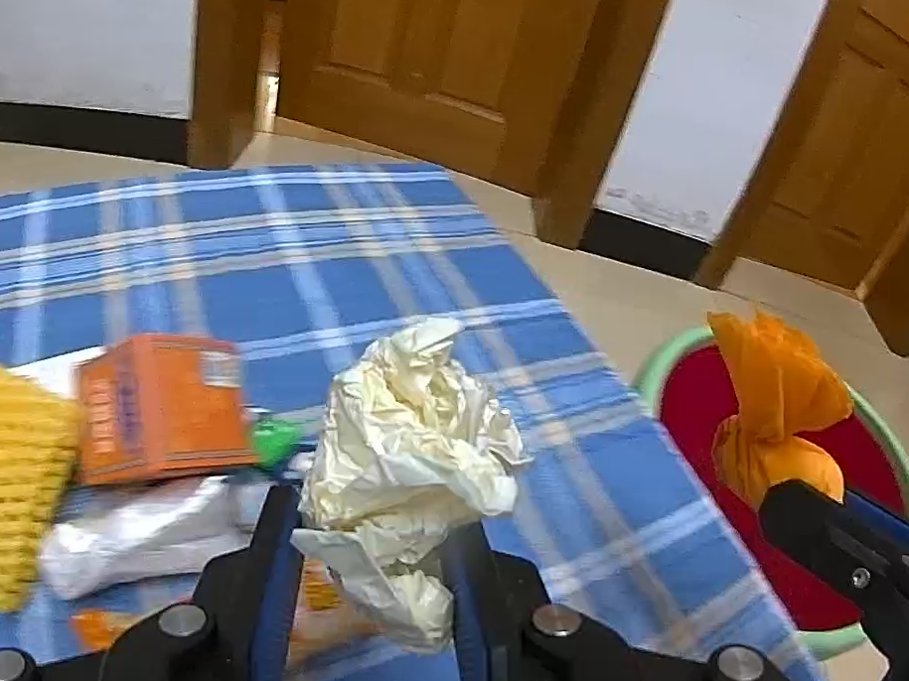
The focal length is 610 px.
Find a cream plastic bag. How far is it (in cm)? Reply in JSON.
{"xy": [415, 456], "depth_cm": 10.0}
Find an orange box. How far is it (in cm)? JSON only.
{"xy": [162, 397], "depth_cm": 18.1}
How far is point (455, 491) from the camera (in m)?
0.099
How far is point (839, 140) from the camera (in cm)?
133.0
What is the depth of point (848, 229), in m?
1.524
